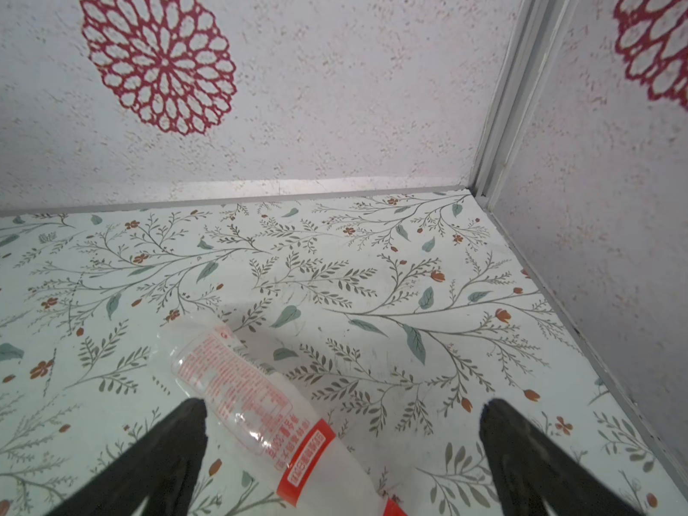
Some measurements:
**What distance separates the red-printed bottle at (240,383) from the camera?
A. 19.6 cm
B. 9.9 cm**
A. 19.6 cm

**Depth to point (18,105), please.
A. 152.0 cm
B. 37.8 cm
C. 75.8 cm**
B. 37.8 cm

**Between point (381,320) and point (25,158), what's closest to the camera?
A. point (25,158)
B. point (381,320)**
B. point (381,320)

